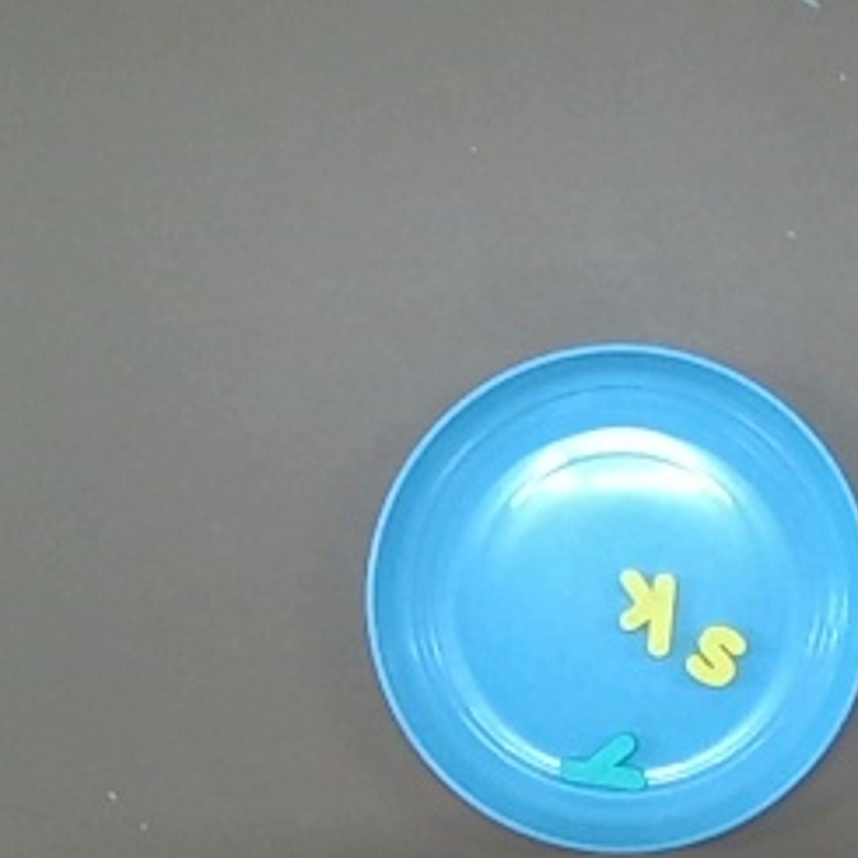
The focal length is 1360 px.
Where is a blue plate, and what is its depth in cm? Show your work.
Location: (621, 562)
Endpoints: (621, 348), (621, 849)
Size in pixels = 849 - 348 = 501 px
Real size ~ 19.5 cm
Depth = focal length * real size / size in pixels = 1360 * 19.5 / 501 = 52.9 cm
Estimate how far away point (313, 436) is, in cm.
55.0
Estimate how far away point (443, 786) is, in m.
0.556
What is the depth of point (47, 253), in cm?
54.9
